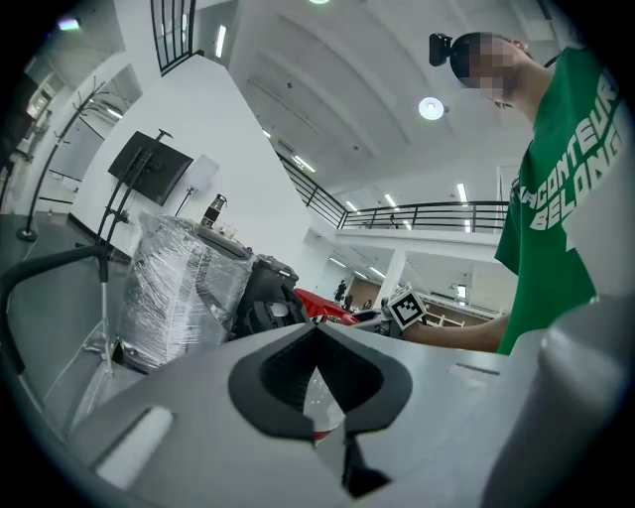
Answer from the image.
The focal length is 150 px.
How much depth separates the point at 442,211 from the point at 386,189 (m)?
3.02

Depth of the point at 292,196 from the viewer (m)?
2.49

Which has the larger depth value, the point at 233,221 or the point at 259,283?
point at 233,221

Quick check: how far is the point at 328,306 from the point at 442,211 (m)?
3.36

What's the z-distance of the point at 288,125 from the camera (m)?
5.10

